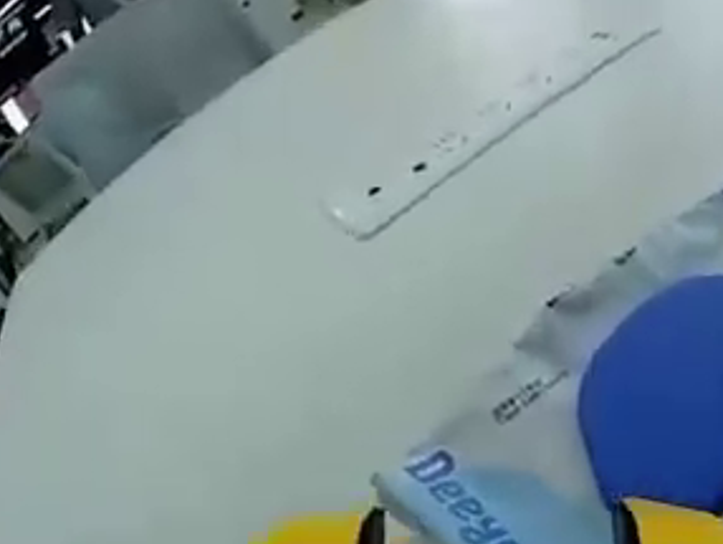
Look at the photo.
<question>Which is nearer to us in this shot, the white table located at (228, 345) or point (701, 499)?</question>
<answer>point (701, 499)</answer>
<question>Which of the two, point (403, 474) or the long white power strip located at (479, 130), is further from the camera?</question>
<answer>long white power strip located at (479, 130)</answer>
<question>What is the depth value of the flat white-and-blue pack located at (709, 395) in centimeters? Round it. Number only.</question>
<answer>14</answer>
<question>Range to point (582, 29) in centimeters? Round it. Number only.</question>
<answer>40</answer>
<question>closest to cam between point (542, 256) and point (180, 418)?</question>
<answer>point (542, 256)</answer>
